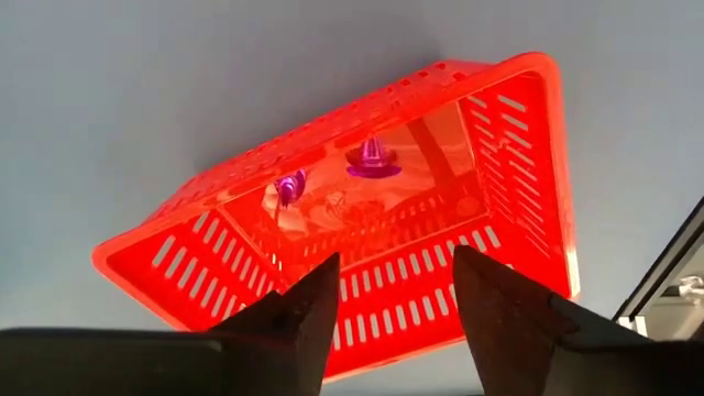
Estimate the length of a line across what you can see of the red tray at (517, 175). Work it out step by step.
Physical size ≈ 14.7 cm
Edge pixels: (156, 314), (567, 156)
Size in pixels = √((567 − 156)² + (314 − 156)²) = 440 px
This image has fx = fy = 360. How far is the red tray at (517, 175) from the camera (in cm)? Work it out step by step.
Distance = focal length × physical size ÷ size in pixels = 360 × 14.7 ÷ 440 = 12.0 cm
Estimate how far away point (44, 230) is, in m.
0.180
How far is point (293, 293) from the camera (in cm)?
7.3
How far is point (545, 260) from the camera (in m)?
0.141
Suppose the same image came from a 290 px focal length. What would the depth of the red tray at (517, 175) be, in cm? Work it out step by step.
Distance = focal length × physical size ÷ size in pixels = 290 × 14.7 ÷ 440 = 9.7 cm
